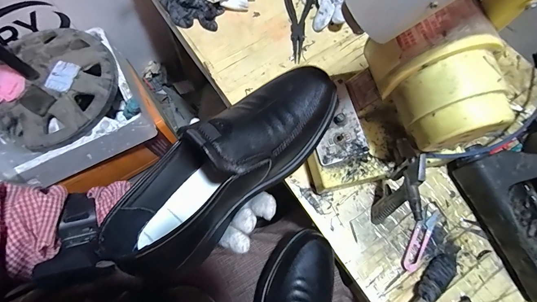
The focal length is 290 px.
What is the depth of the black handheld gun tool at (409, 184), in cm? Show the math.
Edge pixels: (406, 139), (375, 224)
Real size parallel to the image plane ~ 12.5 cm
Apparent size = sqrt((406 - 375)**2 + (224 - 139)**2) = 90 px
Distance = focal length * real size / apparent size = 290 * 12.5 / 90 = 40.3 cm
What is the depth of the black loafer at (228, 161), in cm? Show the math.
Edge pixels: (117, 267), (320, 68)
Real size parallel to the image plane ~ 26.4 cm
Apparent size = sqrt((320 - 117)**2 + (267 - 68)**2) = 284 px
Distance = focal length * real size / apparent size = 290 * 26.4 / 284 = 27.0 cm
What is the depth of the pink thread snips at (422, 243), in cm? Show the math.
Edge pixels: (437, 208), (409, 272)
Real size parallel to the image plane ~ 10.2 cm
Apparent size = sqrt((437 - 409)**2 + (272 - 208)**2) = 70 px
Distance = focal length * real size / apparent size = 290 * 10.2 / 70 = 42.3 cm
